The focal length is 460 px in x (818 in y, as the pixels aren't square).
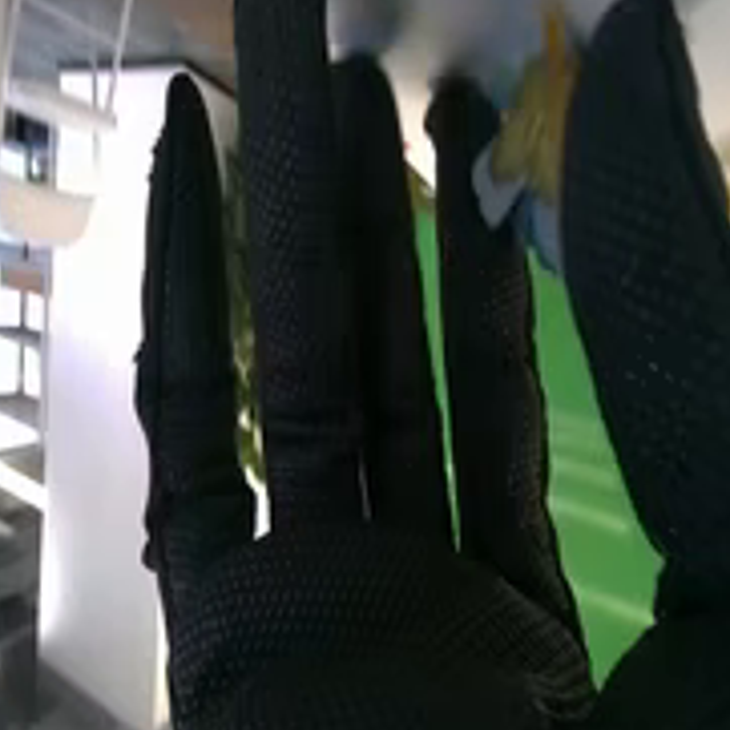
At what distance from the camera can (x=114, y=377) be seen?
9.758ft

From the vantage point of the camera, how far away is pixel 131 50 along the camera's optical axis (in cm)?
305.3

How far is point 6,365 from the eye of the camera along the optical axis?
398.0 cm

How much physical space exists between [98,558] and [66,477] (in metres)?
0.42

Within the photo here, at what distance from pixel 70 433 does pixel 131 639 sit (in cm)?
91.0

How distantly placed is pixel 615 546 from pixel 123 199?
3056 millimetres

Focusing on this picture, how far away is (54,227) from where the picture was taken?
10.825 feet

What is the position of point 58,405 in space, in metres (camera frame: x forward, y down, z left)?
(3.154, 0.155, 2.125)

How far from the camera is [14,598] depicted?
3253 mm

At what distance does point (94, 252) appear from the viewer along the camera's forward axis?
10.066 ft

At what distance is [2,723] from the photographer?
111.37 inches

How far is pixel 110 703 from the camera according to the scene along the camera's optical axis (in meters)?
2.96

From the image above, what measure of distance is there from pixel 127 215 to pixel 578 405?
2.91 m

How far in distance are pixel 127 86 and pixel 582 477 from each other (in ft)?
10.28

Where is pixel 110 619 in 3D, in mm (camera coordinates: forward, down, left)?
(2965, 919, 1638)

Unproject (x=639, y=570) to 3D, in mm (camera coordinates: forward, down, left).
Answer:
(930, 235, -559)

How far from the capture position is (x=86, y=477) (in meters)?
3.05
